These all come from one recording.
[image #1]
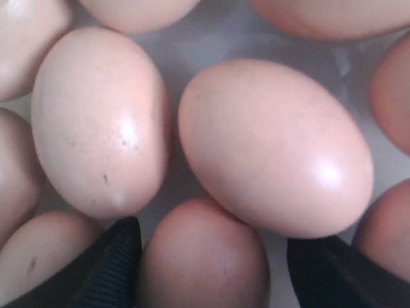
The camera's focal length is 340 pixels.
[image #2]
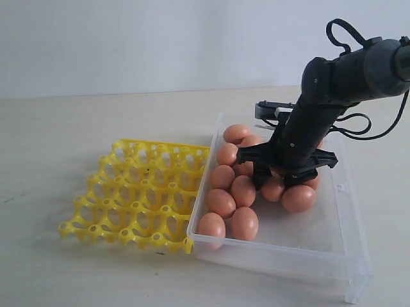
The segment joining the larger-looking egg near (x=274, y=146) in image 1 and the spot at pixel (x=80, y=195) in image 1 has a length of 5.5 centimetres.
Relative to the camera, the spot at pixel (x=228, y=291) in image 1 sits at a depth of 8.7 centimetres.
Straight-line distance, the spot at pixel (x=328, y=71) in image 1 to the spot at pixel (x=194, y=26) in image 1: 5.1 centimetres.
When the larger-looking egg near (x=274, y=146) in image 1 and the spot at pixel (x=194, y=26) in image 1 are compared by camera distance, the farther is the spot at pixel (x=194, y=26) in image 1.
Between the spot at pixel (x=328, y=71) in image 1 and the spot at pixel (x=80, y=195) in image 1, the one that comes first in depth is the spot at pixel (x=80, y=195) in image 1.
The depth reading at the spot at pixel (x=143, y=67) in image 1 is 9.8 centimetres.
